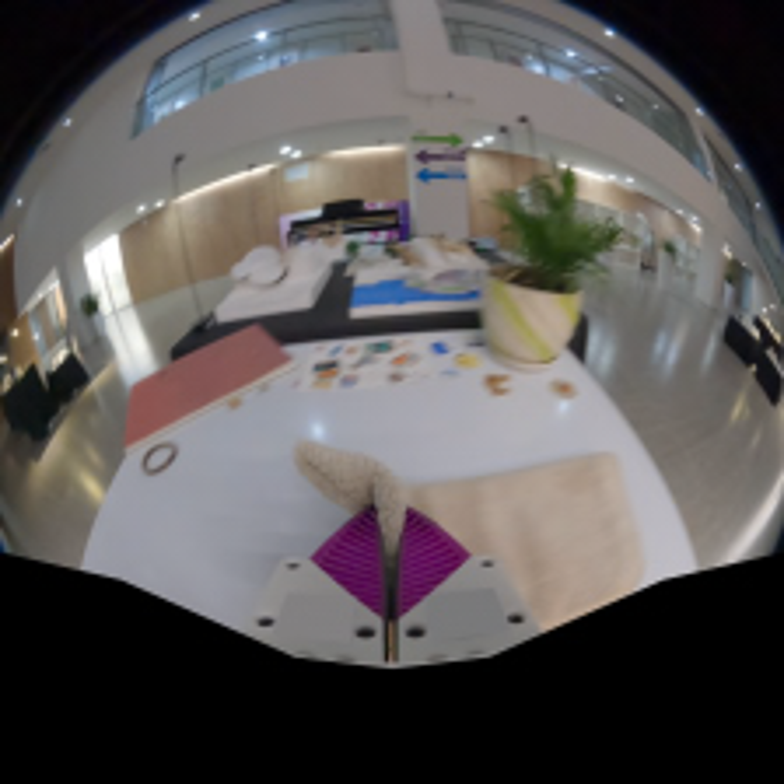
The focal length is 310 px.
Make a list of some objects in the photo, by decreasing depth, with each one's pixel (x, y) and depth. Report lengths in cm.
- red book: [246, 358], 56.9 cm
- potted green plant: [533, 302], 39.2 cm
- beige cloth: [565, 537], 22.5 cm

